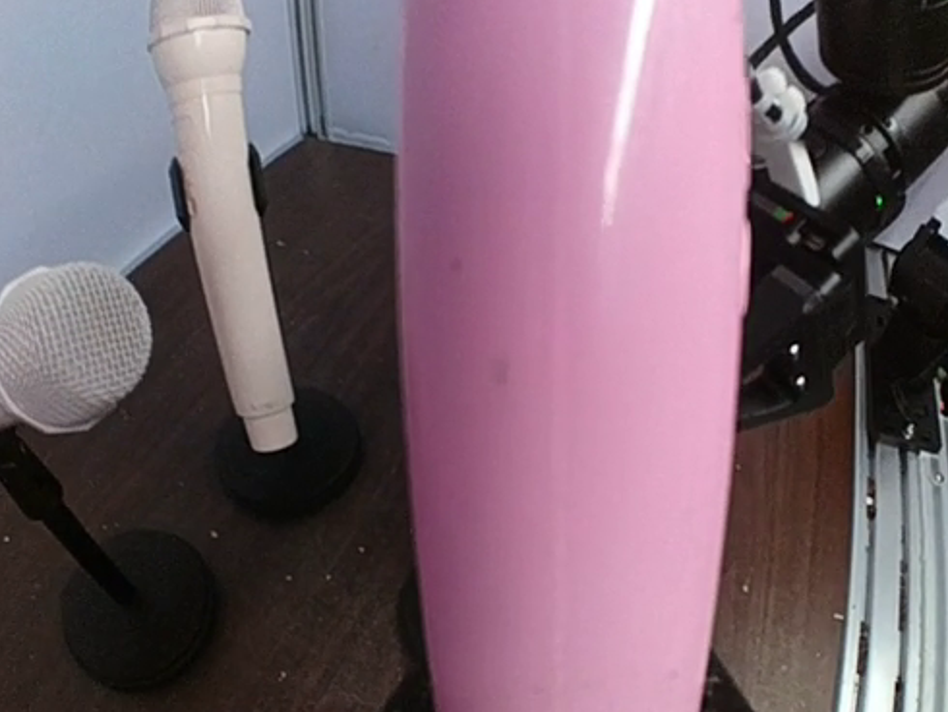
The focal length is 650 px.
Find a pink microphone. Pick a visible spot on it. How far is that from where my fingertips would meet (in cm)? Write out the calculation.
Where the fingertips would meet: pixel (565, 682), depth ≈ 9.3 cm
Pink microphone: pixel (573, 159), depth ≈ 4.7 cm
Ahead = object depth − fingertip depth = 4.7 − 9.3 = -4.6 cm
Right of the fingertips ≈ 0.0 cm
Down from the fingertips ≈ -6.7 cm
Straight-line distance = √(ahead² + right² + down²) = √((-4.6)² + 0.0² + (-6.7)²) = 8.1 cm
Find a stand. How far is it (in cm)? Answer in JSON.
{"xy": [285, 484], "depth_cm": 40.2}
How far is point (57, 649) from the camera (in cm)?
30.1
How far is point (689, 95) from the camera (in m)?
0.049
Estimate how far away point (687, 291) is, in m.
0.053
